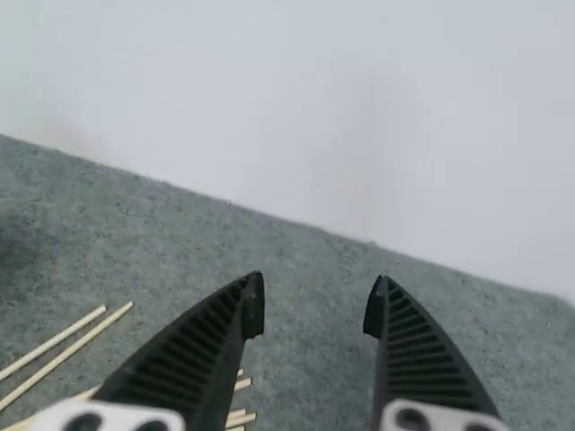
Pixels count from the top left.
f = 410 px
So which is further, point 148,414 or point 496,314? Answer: Point 496,314
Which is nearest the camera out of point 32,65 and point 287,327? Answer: Point 287,327
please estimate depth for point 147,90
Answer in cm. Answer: ~46.1 cm
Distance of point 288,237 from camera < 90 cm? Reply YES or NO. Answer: YES
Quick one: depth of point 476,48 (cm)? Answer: ~38.4 cm
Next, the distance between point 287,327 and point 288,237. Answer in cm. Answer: ~11.2 cm
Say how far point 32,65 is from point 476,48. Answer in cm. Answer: ~47.7 cm
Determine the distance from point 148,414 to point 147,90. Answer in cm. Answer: ~44.5 cm
